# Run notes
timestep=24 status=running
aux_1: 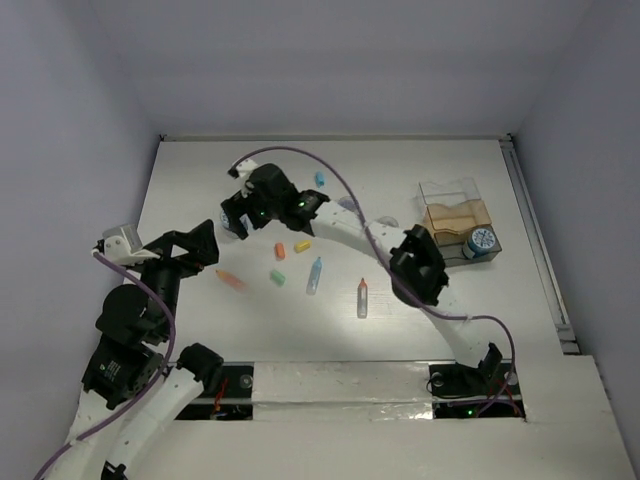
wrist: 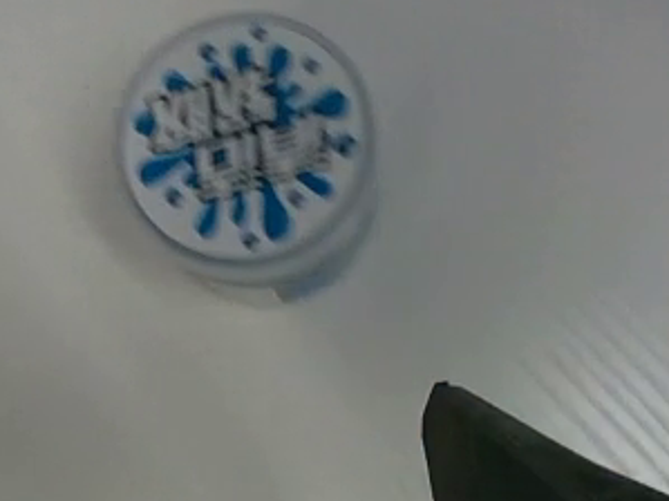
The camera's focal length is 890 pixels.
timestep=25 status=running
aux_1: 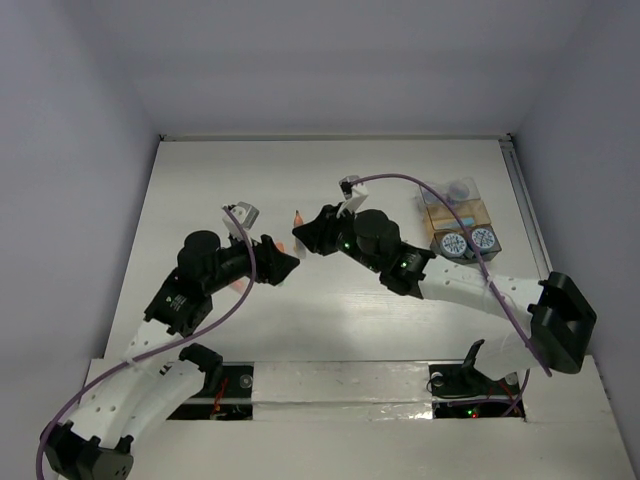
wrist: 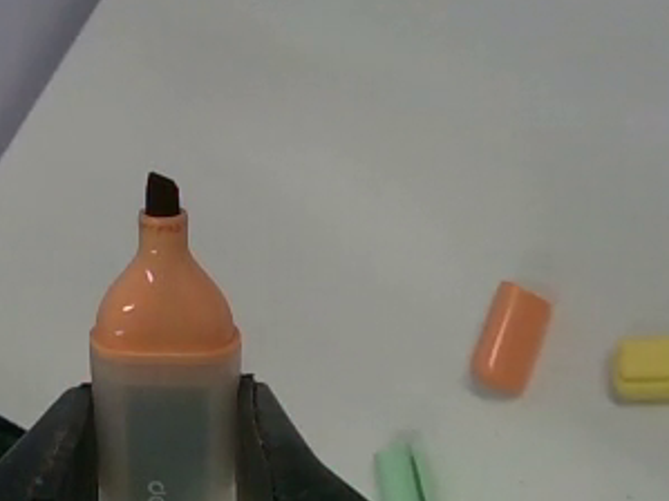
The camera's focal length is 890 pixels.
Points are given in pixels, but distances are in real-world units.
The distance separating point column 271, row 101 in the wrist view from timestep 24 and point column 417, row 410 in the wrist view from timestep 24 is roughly eleven centimetres.
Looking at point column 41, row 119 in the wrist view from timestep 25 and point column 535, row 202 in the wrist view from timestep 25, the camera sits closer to point column 535, row 202 in the wrist view from timestep 25.
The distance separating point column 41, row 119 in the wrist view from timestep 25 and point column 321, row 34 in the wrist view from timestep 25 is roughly twenty-three centimetres.
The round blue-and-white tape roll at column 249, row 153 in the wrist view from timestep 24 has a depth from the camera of twenty-one centimetres.
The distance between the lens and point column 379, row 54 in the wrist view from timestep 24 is twenty-eight centimetres.
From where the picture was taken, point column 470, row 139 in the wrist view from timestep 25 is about forty-three centimetres away.
